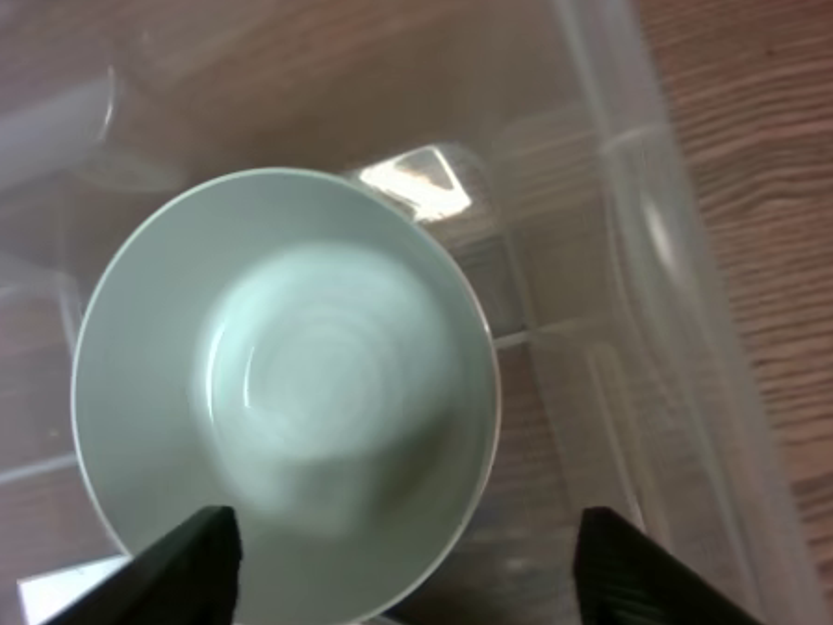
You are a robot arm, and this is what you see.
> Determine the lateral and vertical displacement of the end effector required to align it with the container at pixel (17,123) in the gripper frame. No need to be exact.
7 inches to the left and 2 inches up in the gripper frame.
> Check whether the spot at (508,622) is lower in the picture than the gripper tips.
Yes.
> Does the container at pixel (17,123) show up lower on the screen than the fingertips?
No.
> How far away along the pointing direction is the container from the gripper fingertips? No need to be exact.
It's 8 inches.
